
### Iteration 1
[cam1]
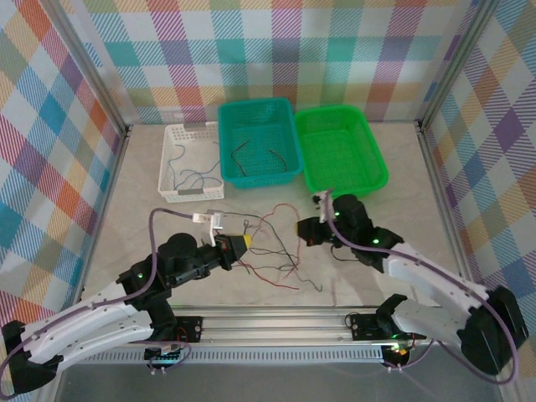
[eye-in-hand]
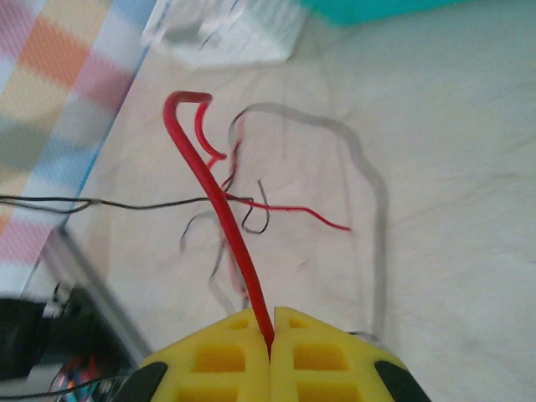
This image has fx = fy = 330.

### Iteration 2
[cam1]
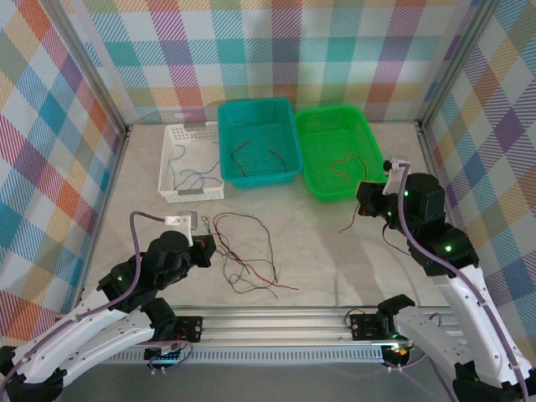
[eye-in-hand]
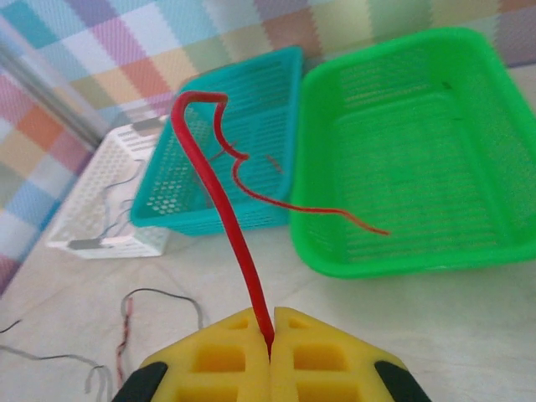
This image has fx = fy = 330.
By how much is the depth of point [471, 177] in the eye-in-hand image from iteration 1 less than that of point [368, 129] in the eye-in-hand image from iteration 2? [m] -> 0.325
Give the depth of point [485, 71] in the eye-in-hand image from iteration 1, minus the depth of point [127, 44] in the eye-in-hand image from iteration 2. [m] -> -0.432
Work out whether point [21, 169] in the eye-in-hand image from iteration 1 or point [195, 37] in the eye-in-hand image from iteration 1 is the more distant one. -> point [21, 169] in the eye-in-hand image from iteration 1
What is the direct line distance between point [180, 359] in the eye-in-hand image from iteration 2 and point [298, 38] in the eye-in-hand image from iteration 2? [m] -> 0.606
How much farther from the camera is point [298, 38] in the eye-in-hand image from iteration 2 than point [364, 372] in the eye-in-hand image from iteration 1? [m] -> 0.516
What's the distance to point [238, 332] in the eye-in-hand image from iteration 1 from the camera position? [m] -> 0.076
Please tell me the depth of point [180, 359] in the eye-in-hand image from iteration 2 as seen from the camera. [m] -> 0.066
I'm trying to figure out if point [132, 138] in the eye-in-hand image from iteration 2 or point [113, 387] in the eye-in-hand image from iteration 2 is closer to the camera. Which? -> point [113, 387] in the eye-in-hand image from iteration 2
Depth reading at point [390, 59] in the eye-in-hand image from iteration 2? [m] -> 0.507
